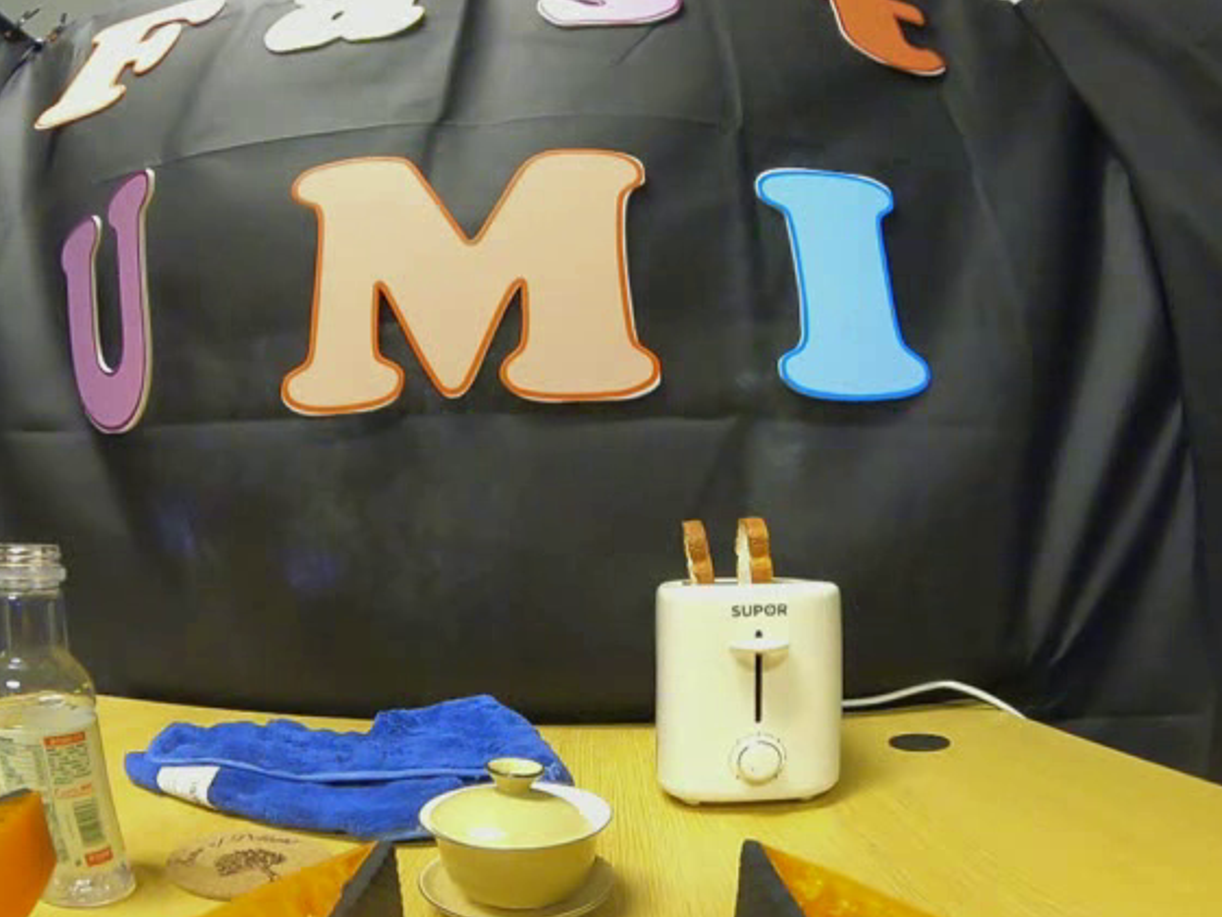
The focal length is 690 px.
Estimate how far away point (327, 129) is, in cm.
65.2
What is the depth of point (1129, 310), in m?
0.582
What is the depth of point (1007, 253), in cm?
63.1
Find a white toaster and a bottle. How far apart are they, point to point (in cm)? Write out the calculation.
White toaster: pixel (748, 637), depth ≈ 44.3 cm
Bottle: pixel (42, 735), depth ≈ 24.2 cm
Difference across the image ≈ 36.3 cm
Depth difference = 44.3 − 24.2 = 20.1 cm
Total distance = √(difference across the image² + depth difference²) = √(36.3² + 20.1²) = 41.5 cm
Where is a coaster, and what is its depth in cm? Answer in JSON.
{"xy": [449, 898], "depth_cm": 29.3}
